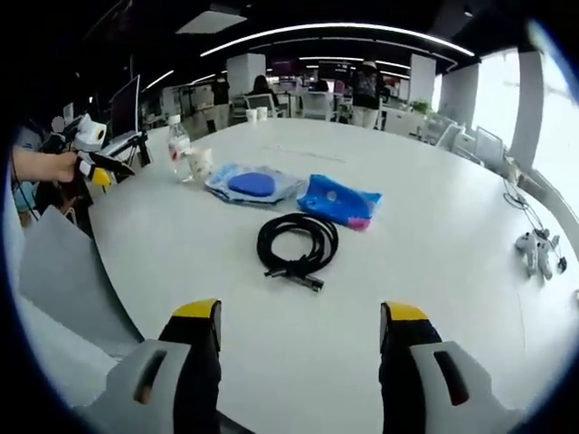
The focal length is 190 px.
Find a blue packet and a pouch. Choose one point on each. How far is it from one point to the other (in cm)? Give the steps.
Blue packet: pixel (337, 200), depth ≈ 32.7 cm
Pouch: pixel (252, 183), depth ≈ 37.6 cm
Gap across the image ≈ 16.6 cm
Depth gap = 37.6 - 32.7 = 4.9 cm
Total distance = √(gap across the image² + depth gap²) = √(16.6² + 4.9²) = 17.3 cm
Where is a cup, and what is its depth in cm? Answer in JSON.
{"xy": [200, 163], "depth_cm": 39.0}
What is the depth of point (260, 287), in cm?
21.2
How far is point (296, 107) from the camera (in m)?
3.304
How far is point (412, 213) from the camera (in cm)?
32.1
